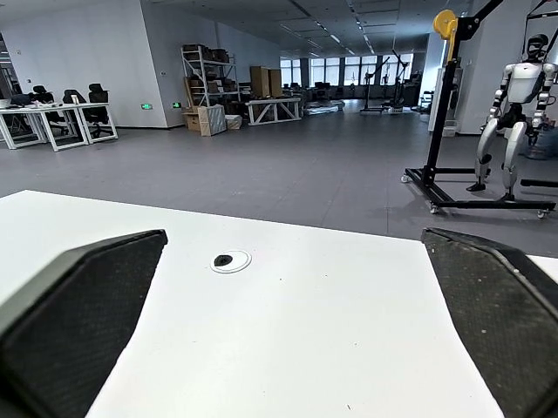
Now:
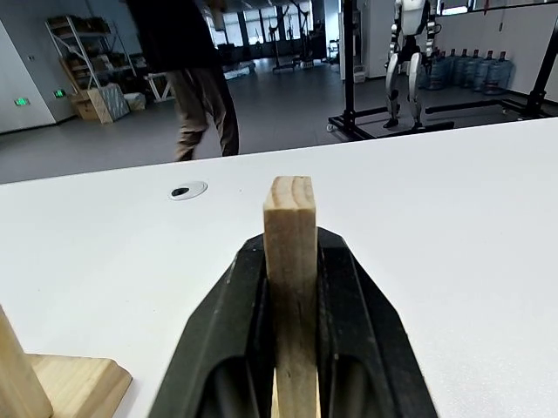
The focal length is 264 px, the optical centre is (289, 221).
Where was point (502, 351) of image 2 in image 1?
out of view
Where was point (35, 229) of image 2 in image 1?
hidden
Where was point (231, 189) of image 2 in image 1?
[271, 273]
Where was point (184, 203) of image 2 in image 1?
[220, 278]
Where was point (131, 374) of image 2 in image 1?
out of view
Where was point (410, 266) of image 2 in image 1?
out of view
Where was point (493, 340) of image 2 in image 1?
out of view
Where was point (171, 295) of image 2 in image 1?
out of view
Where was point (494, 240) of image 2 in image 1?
out of view
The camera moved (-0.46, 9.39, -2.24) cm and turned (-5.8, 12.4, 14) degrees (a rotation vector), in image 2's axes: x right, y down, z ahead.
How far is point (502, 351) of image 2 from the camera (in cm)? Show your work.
In image 1: out of view, so can't triangulate
Estimated depth ≈ 16.3 cm
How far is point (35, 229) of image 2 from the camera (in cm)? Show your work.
In image 1: hidden, so can't triangulate
Estimated depth ≈ 35.7 cm
